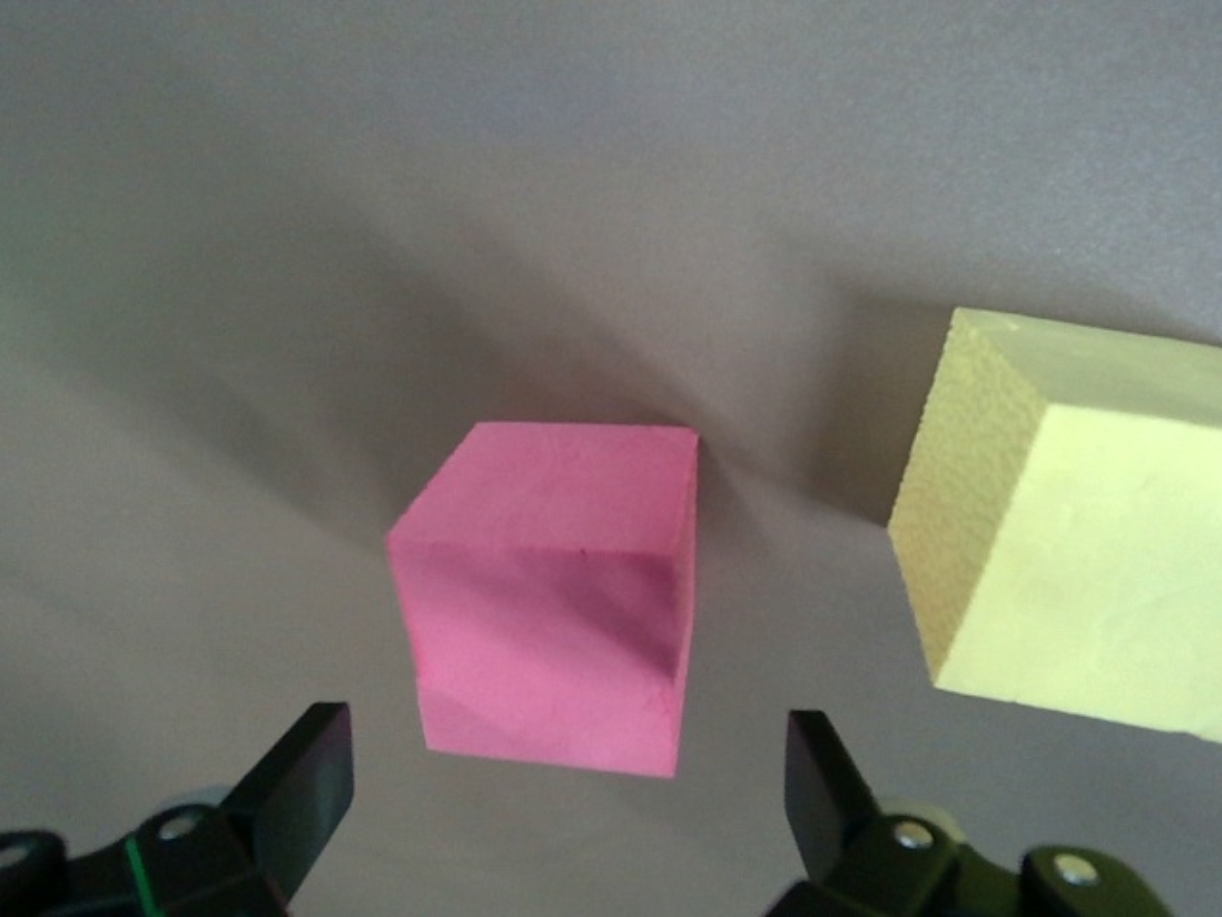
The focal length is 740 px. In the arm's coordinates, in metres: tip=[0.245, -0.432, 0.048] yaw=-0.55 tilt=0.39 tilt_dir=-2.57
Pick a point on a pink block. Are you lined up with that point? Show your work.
Pink block: pixel (545, 553)
Going straight down, the gripper lands at: (570, 746)
Gap right in the picture ~ -0.002 m
Gap up in the picture ~ 0.051 m
Picture right, in the arm's axes = (cos(yaw), sin(yaw)) = (cos(-0.55), sin(-0.55)) = (0.853, -0.523)
Picture up, in the arm's axes = (-sin(yaw), cos(yaw)) = (0.523, 0.853)
Move = gap right * picture right + gap up * picture up = -0.002 * (0.853, -0.523) + 0.051 * (0.523, 0.853) = (0.025, 0.045) m
Target = tip + move = (0.245, -0.432) + (0.025, 0.045) = (0.270, -0.387) m
Distance to move = sqrt(0.025**2 + 0.045**2) = 0.051 m
Lined up (within 0.02 m)? 0.051 >= 0.02, so no
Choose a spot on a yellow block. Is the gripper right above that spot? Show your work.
Yellow block: pixel (1054, 530)
Going straight down, the gripper lands at: (570, 746)
Gap right in the picture ~ 0.086 m
Gap up in the picture ~ 0.062 m
Picture right, in the arm's axes = (cos(yaw), sin(yaw)) = (cos(-0.55), sin(-0.55)) = (0.853, -0.523)
Picture up, in the arm's axes = (-sin(yaw), cos(yaw)) = (0.523, 0.853)
Move = gap right * picture right + gap up * picture up = 0.086 * (0.853, -0.523) + 0.062 * (0.523, 0.853) = (0.106, 0.008) m
Target = tip + move = (0.245, -0.432) + (0.106, 0.008) = (0.351, -0.424) m
Distance to move = sqrt(0.106**2 + 0.008**2) = 0.106 m
Lined up (within 0.02 m)? 0.106 >= 0.02, so no
